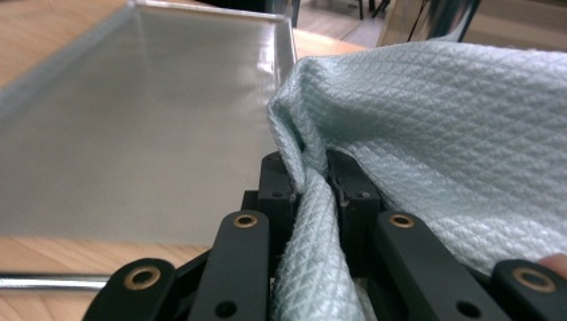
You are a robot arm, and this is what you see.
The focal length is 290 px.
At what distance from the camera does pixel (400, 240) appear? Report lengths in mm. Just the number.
63
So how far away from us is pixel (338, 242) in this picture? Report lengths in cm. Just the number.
7.3
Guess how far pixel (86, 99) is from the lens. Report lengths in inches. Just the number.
10.4
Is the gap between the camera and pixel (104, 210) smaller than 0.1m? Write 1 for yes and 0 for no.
0
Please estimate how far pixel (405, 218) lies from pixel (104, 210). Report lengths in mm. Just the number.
176
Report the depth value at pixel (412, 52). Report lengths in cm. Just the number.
8.6
